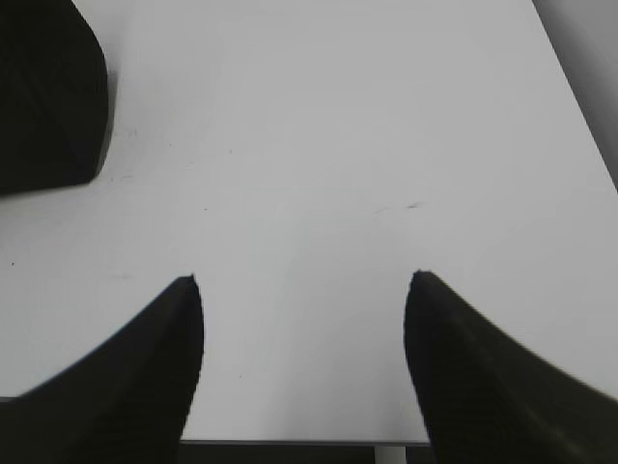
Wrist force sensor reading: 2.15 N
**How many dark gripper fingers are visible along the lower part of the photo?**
Two gripper fingers

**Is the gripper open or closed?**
The gripper is open

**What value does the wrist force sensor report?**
2.15 N

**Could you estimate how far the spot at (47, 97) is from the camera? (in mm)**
355 millimeters, roughly.

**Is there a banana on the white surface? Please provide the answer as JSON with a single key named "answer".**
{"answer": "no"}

